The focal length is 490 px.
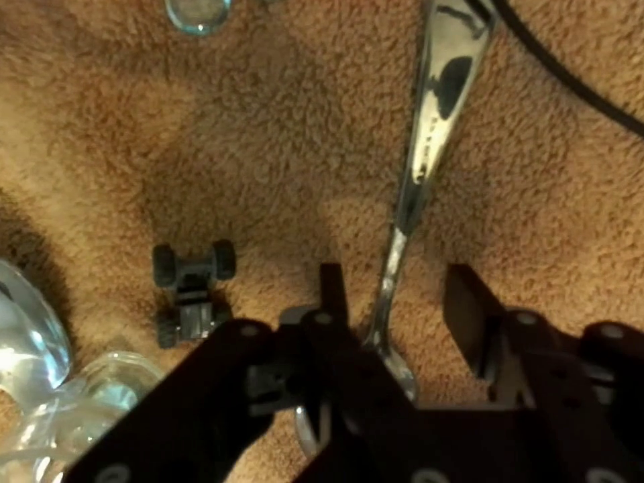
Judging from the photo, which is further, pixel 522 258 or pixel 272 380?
pixel 522 258

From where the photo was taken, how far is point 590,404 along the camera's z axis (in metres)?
0.09

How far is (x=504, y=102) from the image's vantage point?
15.8 centimetres

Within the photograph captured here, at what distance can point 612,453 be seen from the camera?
0.07 metres

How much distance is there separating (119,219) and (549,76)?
5.66 inches

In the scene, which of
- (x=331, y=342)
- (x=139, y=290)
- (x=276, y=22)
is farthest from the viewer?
(x=139, y=290)

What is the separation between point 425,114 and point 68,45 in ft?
0.36

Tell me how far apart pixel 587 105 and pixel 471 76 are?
0.128 ft

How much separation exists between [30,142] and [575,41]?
0.17m

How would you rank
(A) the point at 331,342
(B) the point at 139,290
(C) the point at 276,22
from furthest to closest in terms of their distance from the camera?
(B) the point at 139,290 > (C) the point at 276,22 > (A) the point at 331,342

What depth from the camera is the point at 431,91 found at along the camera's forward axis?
152 mm

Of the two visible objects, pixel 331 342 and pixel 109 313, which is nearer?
pixel 331 342

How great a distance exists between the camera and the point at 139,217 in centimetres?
16.0

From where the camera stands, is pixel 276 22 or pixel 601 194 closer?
pixel 276 22

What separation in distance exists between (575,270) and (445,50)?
0.09m

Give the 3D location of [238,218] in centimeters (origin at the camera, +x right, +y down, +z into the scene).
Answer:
(-2.8, -0.8, 16.3)

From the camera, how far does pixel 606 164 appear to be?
167mm

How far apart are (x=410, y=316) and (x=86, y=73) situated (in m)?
0.13

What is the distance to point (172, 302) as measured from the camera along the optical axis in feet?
0.55

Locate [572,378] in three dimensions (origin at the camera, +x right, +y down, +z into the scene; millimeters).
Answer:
(48, 26, 97)

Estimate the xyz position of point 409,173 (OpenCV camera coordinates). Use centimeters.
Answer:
(2.8, -2.2, 16.0)

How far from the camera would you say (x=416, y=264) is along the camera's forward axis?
6.75 inches

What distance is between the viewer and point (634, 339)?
11.8 centimetres
